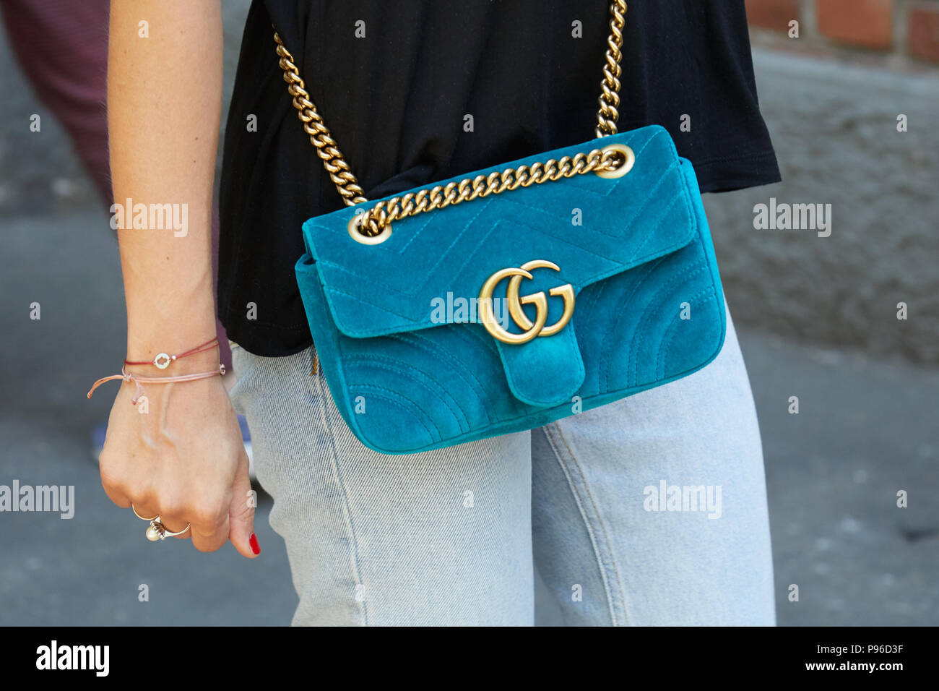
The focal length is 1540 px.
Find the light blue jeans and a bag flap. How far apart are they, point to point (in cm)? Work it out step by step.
Light blue jeans: pixel (520, 509), depth: about 95.4 cm
Bag flap: pixel (504, 241), depth: about 88.3 cm
Gap across the image: about 16.2 cm
Depth gap = 95.4 - 88.3 = 7.1 cm
Straight-line distance = sqrt(gap across the image^2 + depth gap^2) = sqrt(16.2^2 + 7.1^2) = 17.7 cm
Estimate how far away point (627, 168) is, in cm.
89.9
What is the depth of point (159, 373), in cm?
89.3
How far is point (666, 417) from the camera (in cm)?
98.1
